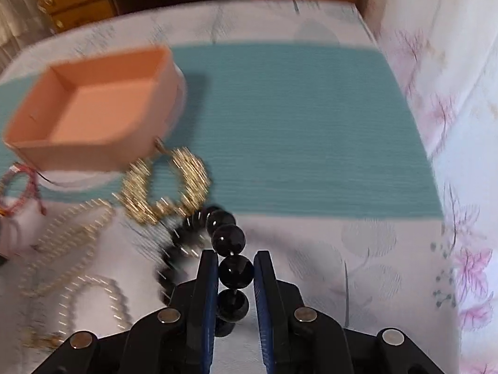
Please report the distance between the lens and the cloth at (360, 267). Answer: It's roughly 18.2 centimeters from the lens.
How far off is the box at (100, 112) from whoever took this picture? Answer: About 28.5 centimeters from the camera.
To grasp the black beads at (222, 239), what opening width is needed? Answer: Around 1.4 centimeters across.
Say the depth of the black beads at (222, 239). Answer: Maybe 11.7 centimeters.
